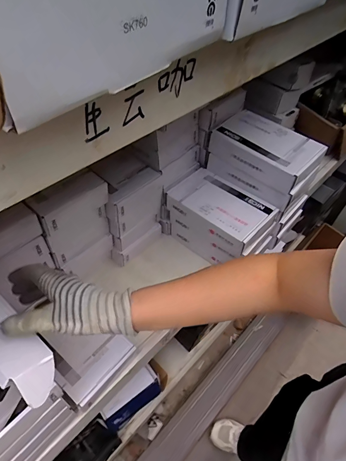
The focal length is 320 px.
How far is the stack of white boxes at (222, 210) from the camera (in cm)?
70.3
